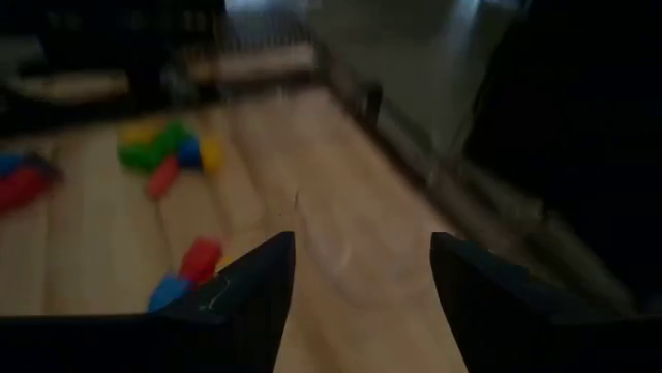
### Quick one: is the red block at pixel (201, 259) under 5 cm wide? Answer yes or no.
yes

